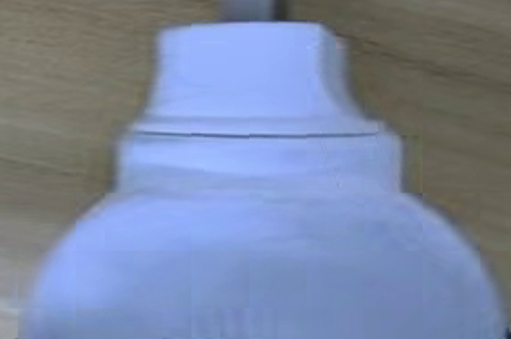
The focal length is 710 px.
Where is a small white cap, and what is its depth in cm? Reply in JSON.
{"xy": [250, 76], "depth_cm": 8.3}
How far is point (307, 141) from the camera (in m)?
0.08
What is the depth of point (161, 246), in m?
0.08
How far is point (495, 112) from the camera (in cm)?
10.7
